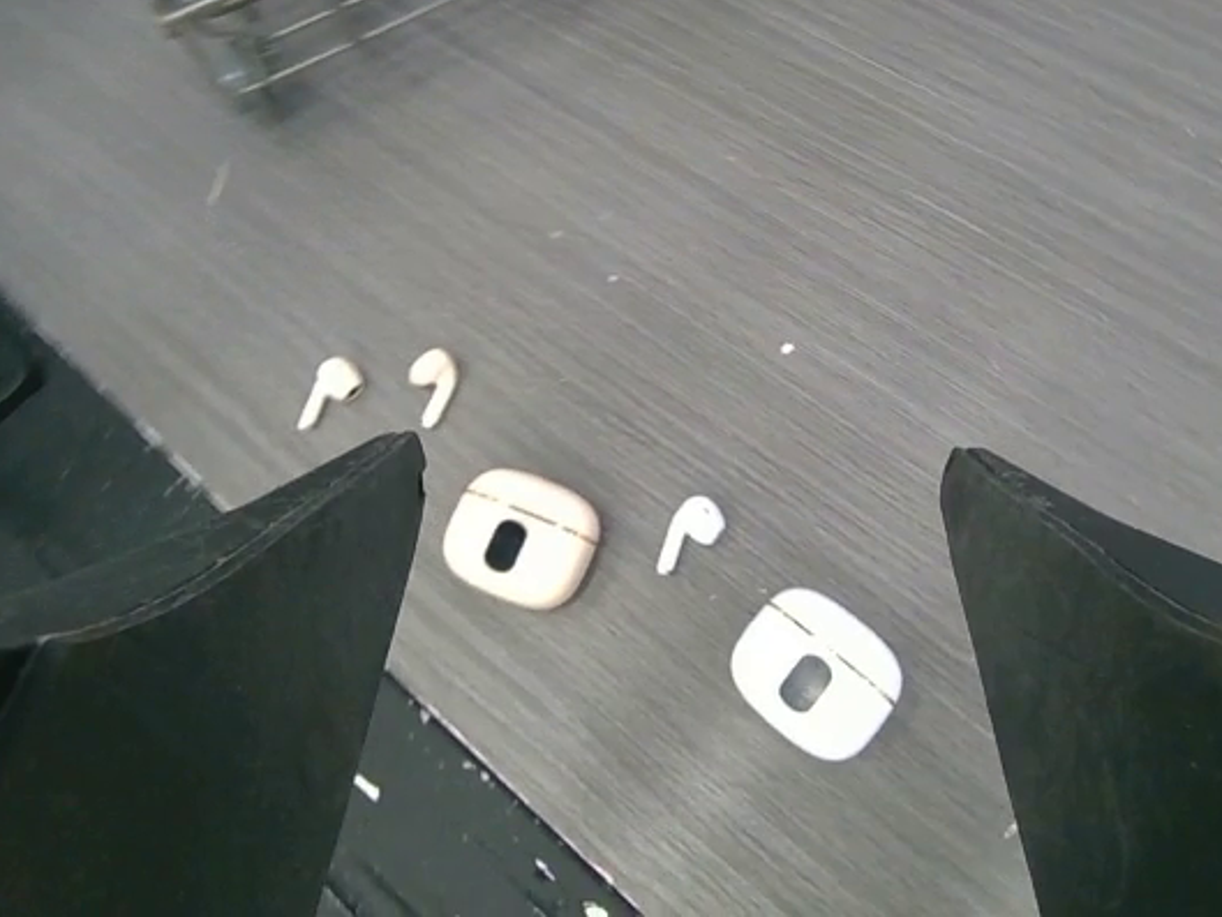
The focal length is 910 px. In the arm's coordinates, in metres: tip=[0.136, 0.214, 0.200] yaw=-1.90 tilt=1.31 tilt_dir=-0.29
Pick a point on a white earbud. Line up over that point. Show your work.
White earbud: pixel (698, 523)
Where the gripper would land: (742, 635)
Gap right in the image: about -0.014 m
Gap up in the image: about 0.038 m
Image right, in the arm's axes = (cos(yaw), sin(yaw)) = (cos(-1.90), sin(-1.90)) = (-0.323, -0.946)
Image up, in the arm's axes = (-sin(yaw), cos(yaw)) = (0.946, -0.323)
Move = gap right * image right + gap up * image up = -0.014 * (-0.323, -0.946) + 0.038 * (0.946, -0.323) = (0.040, 0.001) m
Goal = tip + move = (0.136, 0.214) + (0.040, 0.001) = (0.176, 0.215) m
Length of the move = sqrt(0.040^2 + 0.001^2) = 0.040 m
Lined up before the move (within 0.02 m)? 0.040 >= 0.02, so no
